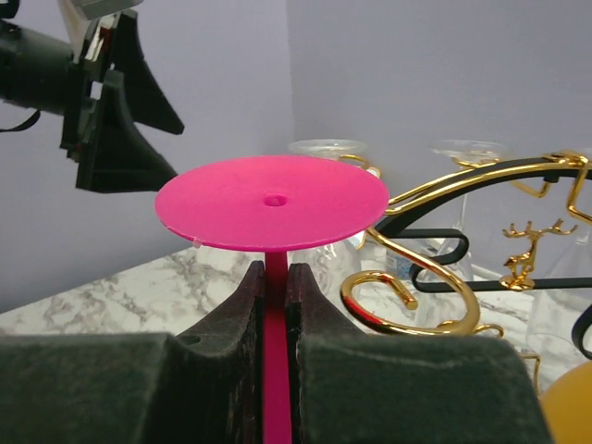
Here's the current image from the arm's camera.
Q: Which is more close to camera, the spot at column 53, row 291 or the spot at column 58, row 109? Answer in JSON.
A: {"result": "spot at column 58, row 109"}
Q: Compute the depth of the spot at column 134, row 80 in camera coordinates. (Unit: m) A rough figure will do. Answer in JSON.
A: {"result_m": 0.34}
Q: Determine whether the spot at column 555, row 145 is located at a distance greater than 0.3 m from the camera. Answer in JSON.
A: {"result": true}
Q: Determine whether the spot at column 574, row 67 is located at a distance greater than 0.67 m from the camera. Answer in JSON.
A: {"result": false}
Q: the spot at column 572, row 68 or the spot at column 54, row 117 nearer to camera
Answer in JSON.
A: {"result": "spot at column 572, row 68"}
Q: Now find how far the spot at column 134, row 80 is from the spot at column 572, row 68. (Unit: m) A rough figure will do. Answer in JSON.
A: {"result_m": 0.56}
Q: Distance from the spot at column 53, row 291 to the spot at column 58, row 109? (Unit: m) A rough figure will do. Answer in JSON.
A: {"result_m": 0.52}
